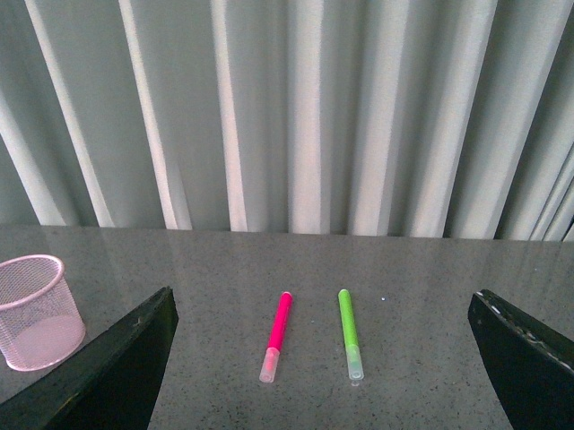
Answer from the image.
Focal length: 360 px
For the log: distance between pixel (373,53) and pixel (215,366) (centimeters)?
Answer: About 46.6 cm
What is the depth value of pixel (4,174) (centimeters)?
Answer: About 66.8 cm
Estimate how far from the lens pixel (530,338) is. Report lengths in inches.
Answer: About 3.0 in
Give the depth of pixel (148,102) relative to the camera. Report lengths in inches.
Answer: About 21.1 in
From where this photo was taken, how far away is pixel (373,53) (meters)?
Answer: About 0.508 m
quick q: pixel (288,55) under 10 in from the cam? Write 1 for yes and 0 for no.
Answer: 0
